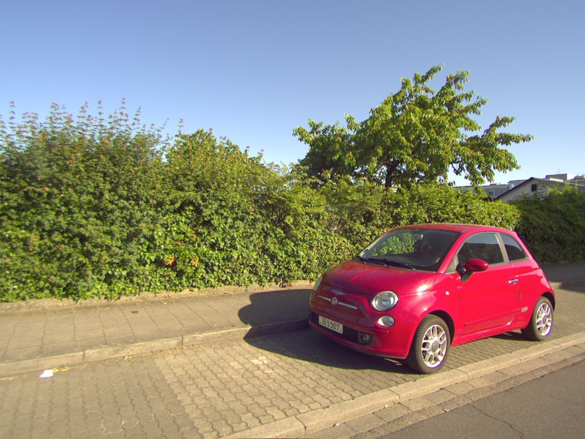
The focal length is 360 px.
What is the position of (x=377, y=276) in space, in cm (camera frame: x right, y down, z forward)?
(89, 57, 380)

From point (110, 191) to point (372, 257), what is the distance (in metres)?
3.90

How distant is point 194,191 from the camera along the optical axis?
595 cm

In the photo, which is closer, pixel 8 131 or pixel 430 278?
pixel 430 278

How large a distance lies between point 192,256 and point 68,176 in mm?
2189

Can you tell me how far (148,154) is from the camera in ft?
18.3

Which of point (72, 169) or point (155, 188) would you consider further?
point (155, 188)

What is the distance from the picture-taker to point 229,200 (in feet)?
21.2

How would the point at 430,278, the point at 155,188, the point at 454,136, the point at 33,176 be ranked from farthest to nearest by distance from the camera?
the point at 454,136 > the point at 155,188 > the point at 33,176 > the point at 430,278

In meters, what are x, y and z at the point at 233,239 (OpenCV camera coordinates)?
(-1.08, 0.35, 6.48)

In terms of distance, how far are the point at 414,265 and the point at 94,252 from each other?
443 centimetres

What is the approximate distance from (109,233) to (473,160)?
34.4ft

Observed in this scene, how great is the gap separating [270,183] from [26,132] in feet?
13.9

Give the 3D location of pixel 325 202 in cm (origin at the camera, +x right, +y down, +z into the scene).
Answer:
(74, -38, 832)

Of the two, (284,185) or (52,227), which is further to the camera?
(284,185)

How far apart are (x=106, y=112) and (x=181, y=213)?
6.35 ft

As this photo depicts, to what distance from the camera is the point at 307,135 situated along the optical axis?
1052 centimetres

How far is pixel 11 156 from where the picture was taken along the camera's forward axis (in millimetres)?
4967

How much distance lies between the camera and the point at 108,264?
5371 mm

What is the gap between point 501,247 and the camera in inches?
183

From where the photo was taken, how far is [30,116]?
17.0ft

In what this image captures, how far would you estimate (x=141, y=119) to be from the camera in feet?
20.3

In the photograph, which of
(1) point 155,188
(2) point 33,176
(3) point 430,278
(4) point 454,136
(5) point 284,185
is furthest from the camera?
(4) point 454,136
